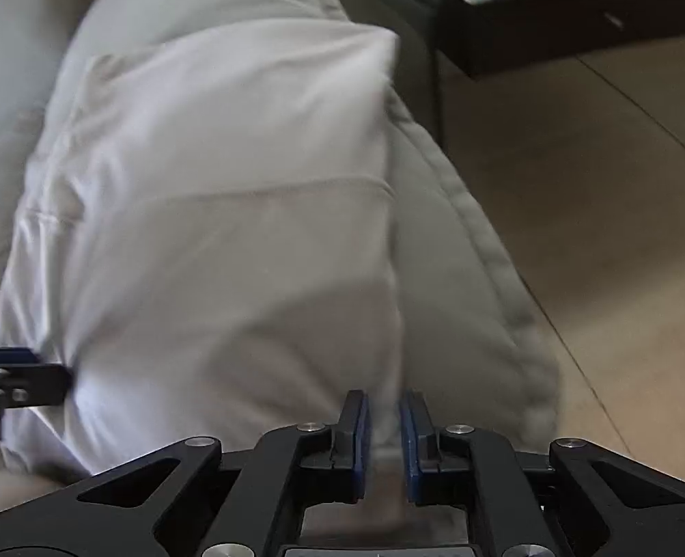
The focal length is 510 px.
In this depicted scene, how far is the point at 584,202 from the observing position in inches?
35.26

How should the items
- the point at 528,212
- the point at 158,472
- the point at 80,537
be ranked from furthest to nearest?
the point at 528,212 → the point at 158,472 → the point at 80,537

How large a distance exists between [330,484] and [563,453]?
44mm

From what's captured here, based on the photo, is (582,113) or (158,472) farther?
(582,113)

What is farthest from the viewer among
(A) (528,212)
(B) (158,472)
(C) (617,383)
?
(A) (528,212)

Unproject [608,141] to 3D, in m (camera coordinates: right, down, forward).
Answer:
(0.586, -0.314, 0.978)

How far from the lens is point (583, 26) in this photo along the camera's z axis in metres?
0.502

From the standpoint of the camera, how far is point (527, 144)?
1.007 meters

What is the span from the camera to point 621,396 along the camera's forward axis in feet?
2.206

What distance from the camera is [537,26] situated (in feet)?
1.609

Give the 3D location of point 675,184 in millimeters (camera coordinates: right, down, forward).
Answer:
(696, -210, 880)

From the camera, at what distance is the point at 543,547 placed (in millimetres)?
55

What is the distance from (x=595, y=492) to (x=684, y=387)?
0.783 m

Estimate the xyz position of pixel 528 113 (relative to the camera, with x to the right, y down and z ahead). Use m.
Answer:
(0.424, -0.387, 1.063)

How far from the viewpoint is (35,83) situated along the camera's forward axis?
0.544 meters

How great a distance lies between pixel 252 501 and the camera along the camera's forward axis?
0.070m

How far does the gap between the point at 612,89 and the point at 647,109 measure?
0.128 meters

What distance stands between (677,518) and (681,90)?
4.516 ft

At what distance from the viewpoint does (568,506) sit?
0.071 meters

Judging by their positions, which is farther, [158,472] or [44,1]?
[44,1]

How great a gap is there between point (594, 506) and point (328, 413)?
0.328ft

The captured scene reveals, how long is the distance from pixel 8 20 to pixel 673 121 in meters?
1.315

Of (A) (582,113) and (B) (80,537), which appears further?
(A) (582,113)
